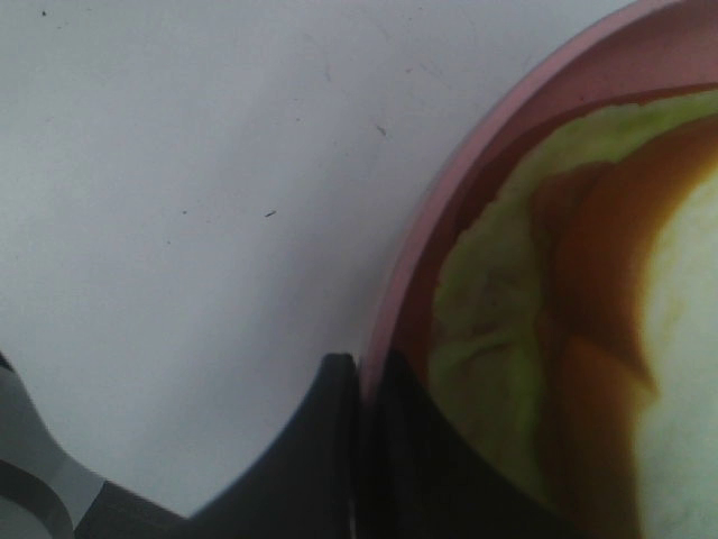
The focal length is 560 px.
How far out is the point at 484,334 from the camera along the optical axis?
4.92 inches

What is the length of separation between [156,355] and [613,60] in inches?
6.86

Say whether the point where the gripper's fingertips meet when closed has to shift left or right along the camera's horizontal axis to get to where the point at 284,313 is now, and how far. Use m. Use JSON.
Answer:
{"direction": "left", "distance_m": 0.029}

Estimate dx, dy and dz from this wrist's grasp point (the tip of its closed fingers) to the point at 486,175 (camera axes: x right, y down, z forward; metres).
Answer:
(0.029, -0.048, 0.007)

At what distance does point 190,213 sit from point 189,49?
2.32 inches

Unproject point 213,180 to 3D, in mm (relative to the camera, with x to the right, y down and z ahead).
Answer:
(-54, -25, 208)

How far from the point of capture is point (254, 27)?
0.685 ft

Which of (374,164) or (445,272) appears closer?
(445,272)

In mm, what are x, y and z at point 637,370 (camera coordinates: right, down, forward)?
(54, 23, 108)

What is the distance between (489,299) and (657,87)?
7.0 centimetres

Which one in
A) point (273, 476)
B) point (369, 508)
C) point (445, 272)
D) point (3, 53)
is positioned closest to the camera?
point (273, 476)

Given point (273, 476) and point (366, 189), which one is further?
point (366, 189)

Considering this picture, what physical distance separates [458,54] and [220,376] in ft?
0.52

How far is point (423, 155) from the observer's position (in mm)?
227

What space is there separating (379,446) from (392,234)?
5.42 inches

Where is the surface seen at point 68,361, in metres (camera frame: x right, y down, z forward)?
(-0.102, 0.040, 0.200)

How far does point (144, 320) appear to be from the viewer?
0.673 feet

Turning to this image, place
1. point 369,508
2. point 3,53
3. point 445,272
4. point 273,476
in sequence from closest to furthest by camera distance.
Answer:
point 273,476 → point 369,508 → point 445,272 → point 3,53

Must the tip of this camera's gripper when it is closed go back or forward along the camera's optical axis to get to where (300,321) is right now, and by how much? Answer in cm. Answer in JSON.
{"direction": "forward", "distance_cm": 9.8}

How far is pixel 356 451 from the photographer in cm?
10.3

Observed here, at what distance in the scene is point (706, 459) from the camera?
0.11 meters

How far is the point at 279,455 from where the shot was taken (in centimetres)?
7.8

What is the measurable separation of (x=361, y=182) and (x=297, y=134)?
0.03m

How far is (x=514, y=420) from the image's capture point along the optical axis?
0.12 meters

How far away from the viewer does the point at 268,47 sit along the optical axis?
0.21 metres

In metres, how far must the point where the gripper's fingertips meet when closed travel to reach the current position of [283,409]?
0.11

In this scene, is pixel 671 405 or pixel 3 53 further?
pixel 3 53
